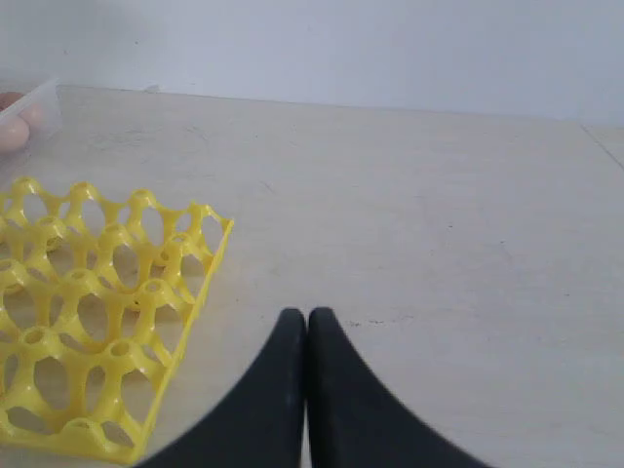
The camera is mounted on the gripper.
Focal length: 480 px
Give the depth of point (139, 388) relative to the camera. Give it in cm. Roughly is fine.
Point (139, 388) has a depth from the camera of 29 centimetres.

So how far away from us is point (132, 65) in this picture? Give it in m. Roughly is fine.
From the lens, point (132, 65) is about 0.64 metres away.

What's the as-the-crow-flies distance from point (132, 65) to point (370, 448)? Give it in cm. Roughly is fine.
Measured in 3D, the distance from point (132, 65) to point (370, 448) is 67 centimetres.

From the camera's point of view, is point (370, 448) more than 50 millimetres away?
yep

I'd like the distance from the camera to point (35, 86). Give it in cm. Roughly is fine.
The camera is separated from point (35, 86) by 52 centimetres.

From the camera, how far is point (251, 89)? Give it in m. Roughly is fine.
Relative to the camera, point (251, 89) sits at a depth of 0.66 metres.

